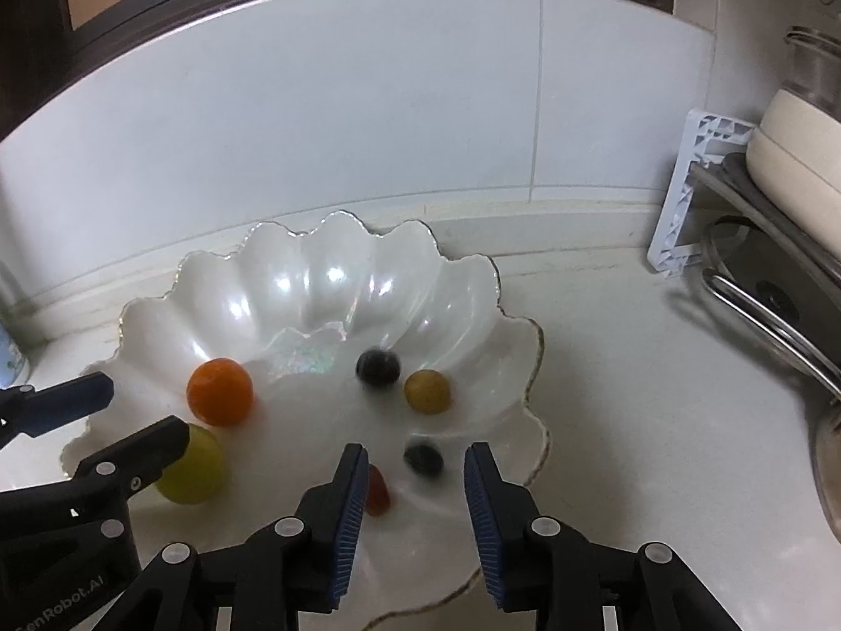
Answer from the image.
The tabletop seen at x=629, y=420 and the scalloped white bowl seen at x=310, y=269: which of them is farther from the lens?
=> scalloped white bowl
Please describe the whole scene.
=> A shiny white dish with a wavy rim sits on a pale counter against a light tiled wall, with several small, colourful, fruit-like items in it. Black gripper fingers reach in from the bottom and left. Part of a rack holding dishes is on the right.
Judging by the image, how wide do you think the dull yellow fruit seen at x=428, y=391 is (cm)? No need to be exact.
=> 3
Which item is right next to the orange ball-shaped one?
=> The yellow-green round item is next to it, just below it in the view and partly hidden by the black gripper part.
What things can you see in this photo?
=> A scalloped white dish holding small fruit-like items, black gripper parts, a rack with dishes, and a tiled wall are in view.
